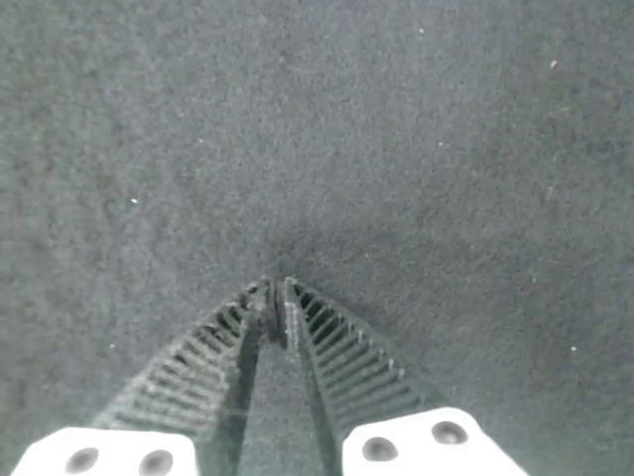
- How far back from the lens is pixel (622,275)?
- around 5.2 in
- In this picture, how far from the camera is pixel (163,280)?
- around 5.1 in
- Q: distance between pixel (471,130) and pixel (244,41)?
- around 2.6 in
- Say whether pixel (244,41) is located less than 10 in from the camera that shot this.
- yes
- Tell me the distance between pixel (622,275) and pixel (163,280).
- around 5.2 in
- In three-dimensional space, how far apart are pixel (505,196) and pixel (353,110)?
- around 1.9 in
